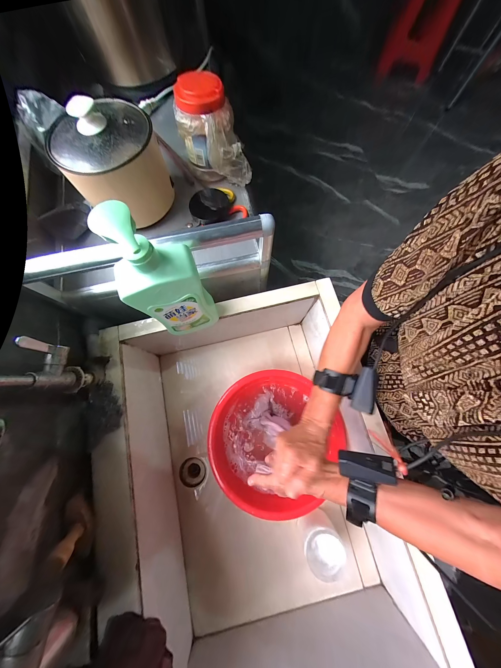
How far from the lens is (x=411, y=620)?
1.310 ft

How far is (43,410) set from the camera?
0.366 m

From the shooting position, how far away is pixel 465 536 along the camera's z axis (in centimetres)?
23.1

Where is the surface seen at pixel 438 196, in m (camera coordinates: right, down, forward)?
(1.681, -1.233, 1.883)

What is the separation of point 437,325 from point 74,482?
1.978ft

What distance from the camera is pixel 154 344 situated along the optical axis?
586 mm

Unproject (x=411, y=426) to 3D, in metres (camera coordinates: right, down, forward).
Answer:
(0.277, 0.158, 0.362)

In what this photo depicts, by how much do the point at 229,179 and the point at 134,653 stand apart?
33.23 inches

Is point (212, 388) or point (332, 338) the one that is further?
point (212, 388)

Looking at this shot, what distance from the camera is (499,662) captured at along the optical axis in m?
0.686

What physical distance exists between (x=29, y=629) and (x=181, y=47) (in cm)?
119.1

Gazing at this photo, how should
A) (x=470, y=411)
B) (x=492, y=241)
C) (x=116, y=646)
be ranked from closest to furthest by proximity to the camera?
(x=492, y=241)
(x=470, y=411)
(x=116, y=646)

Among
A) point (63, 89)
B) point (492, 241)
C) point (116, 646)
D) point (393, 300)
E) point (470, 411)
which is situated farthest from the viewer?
point (63, 89)

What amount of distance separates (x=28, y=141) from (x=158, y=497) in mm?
791

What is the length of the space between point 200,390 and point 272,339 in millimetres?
263

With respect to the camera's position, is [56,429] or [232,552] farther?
[232,552]

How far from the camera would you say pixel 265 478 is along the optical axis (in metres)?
0.364

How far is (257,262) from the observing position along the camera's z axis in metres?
0.433

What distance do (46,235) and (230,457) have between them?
645mm

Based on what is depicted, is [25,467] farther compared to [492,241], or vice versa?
[25,467]

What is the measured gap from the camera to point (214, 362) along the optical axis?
2.067 ft

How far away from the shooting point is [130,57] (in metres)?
0.522

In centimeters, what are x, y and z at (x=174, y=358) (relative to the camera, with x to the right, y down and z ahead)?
(-22.7, 7.4, 63.1)
